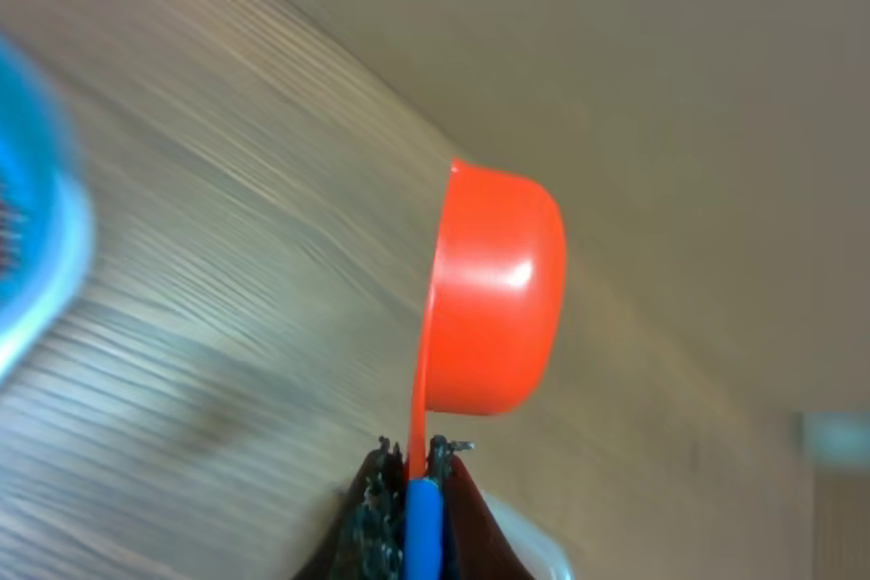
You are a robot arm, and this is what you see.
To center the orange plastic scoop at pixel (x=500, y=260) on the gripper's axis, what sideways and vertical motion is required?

right: 0.016 m and up: 0.029 m

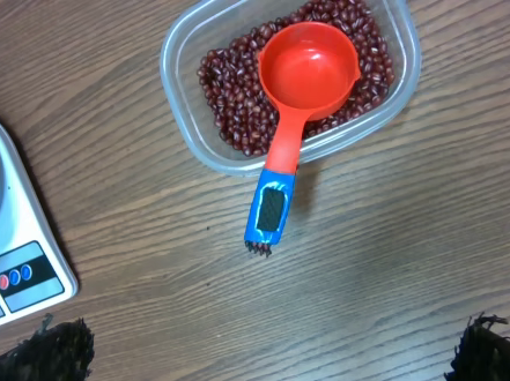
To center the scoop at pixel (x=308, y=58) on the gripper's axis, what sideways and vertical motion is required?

right: 0.020 m and up: 0.056 m

